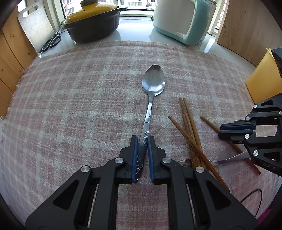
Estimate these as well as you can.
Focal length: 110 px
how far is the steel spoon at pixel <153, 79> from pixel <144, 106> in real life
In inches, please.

1.8 in.

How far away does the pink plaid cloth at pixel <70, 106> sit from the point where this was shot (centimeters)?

14.1 cm.

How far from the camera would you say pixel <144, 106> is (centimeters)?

14.6 cm.

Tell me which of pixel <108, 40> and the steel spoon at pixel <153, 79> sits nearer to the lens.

The steel spoon at pixel <153, 79>.

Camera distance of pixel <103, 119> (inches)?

5.3 in.

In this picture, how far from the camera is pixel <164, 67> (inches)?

7.1 in.

